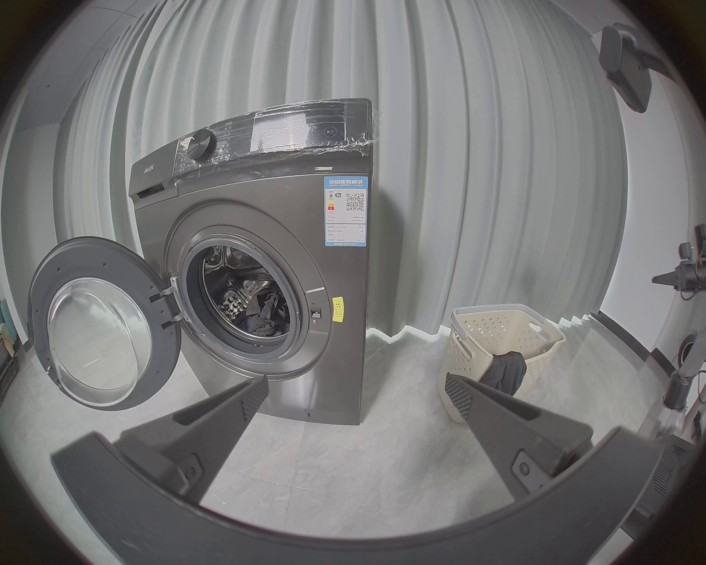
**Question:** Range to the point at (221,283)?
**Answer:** 61.5 cm

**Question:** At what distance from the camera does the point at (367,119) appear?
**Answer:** 22.8 cm

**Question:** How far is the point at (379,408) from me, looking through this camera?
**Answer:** 62.3 cm

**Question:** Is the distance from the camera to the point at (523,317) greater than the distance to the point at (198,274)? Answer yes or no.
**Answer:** yes

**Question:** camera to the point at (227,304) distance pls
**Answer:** 64.9 cm

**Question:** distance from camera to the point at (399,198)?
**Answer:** 73.8 cm

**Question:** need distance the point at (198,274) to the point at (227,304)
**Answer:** 26.6 cm

